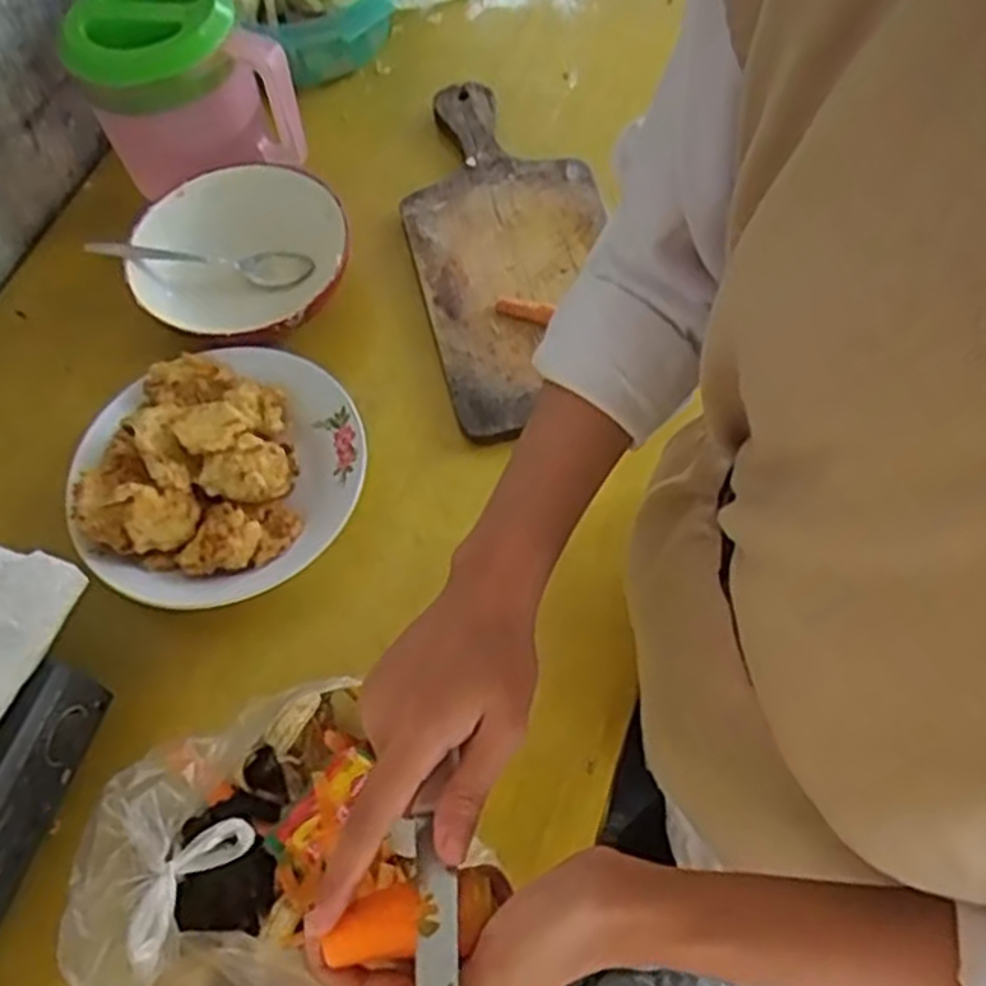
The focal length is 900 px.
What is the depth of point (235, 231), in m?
0.704
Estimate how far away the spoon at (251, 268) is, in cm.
72.6
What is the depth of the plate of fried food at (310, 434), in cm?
63.9
